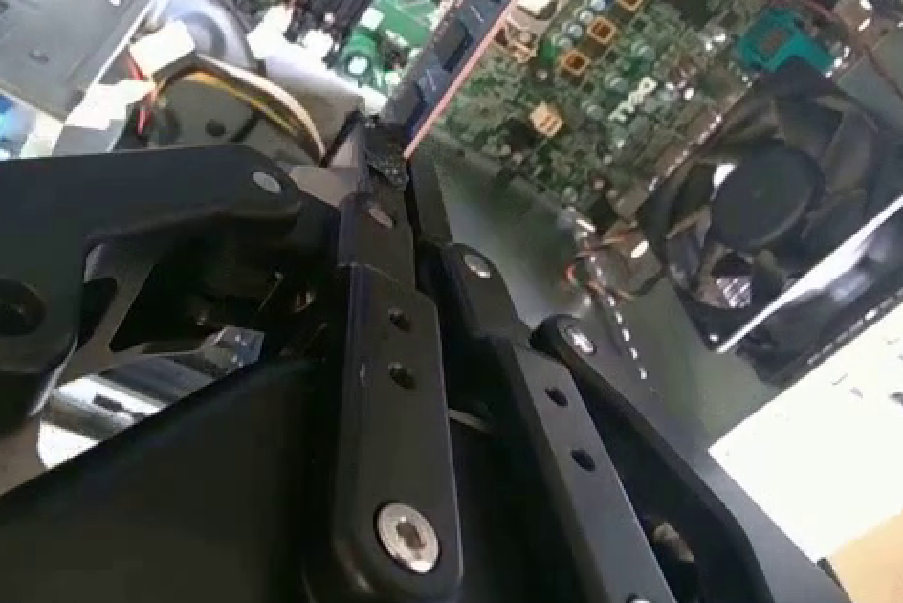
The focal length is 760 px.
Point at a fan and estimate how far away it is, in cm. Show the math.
Pixel: (792, 223)
Opposite edges: (695, 323), (890, 128)
Size in the image = sqrt((890 - 695)**2 + (323 - 128)**2) = 276 px
True size ~ 9.2 cm
Distance = focal length * true size / size in the image = 760 * 9.2 / 276 = 25.3 cm
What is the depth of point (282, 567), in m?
0.062
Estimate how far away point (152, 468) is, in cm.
6.5
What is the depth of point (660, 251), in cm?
31.8
